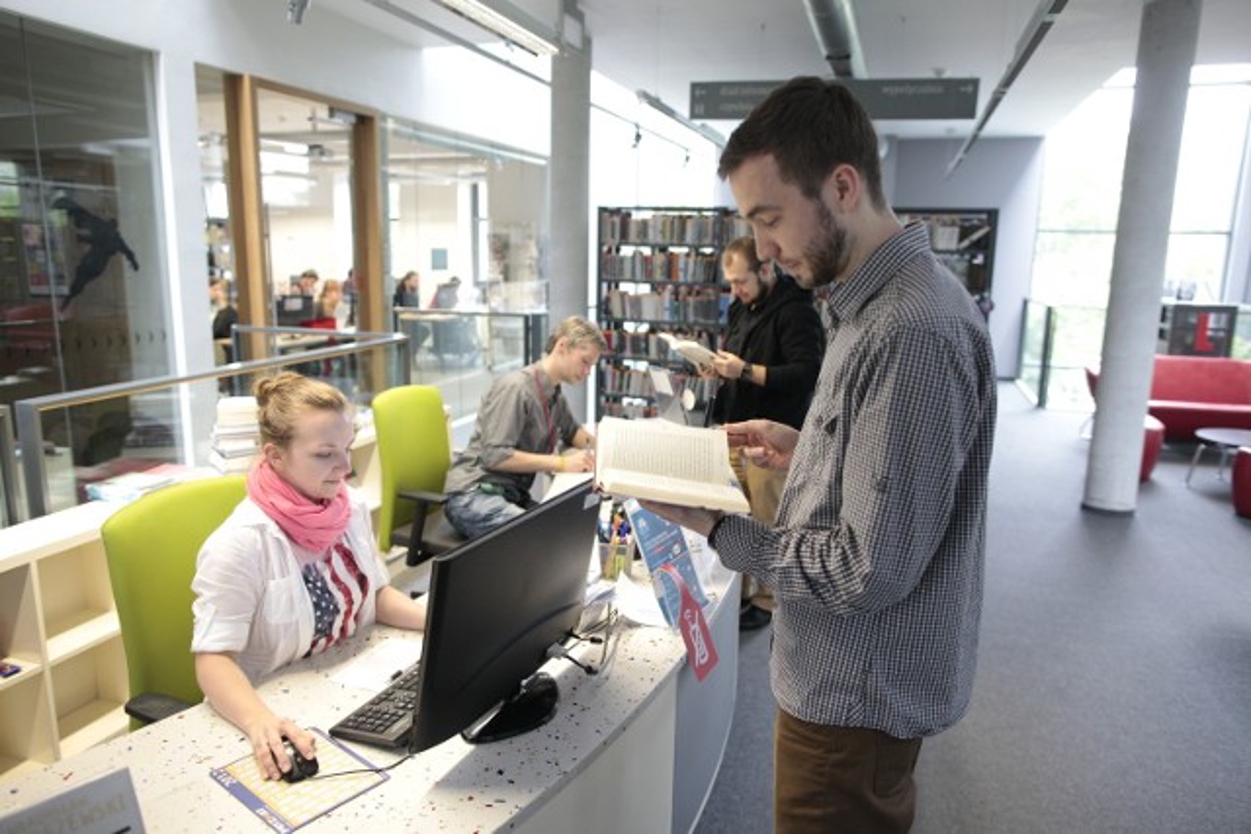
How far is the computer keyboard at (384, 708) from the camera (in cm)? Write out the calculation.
Opposite edges: (330, 734), (419, 664)
Actual span ≈ 21.3 cm
Span in the image = √((419 − 330)² + (734 − 664)²) = 113 px
Focal length ≈ 840 px
Depth = focal length × actual span ÷ span in the image = 840 × 21.3 ÷ 113 = 158.3 cm
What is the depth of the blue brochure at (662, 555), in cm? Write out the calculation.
Opposite edges: (631, 500), (677, 626)
Actual span ≈ 30.5 cm
Span in the image = √((677 − 631)² + (626 − 500)²) = 134 px
Depth = focal length × actual span ÷ span in the image = 840 × 30.5 ÷ 134 = 191.2 cm
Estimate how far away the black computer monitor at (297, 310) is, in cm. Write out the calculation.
Opposite edges: (274, 304), (314, 304)
Actual span ≈ 32.9 cm
Span in the image = 314 − 274 = 40 px
Depth = focal length × actual span ÷ span in the image = 840 × 32.9 ÷ 40 = 690.9 cm
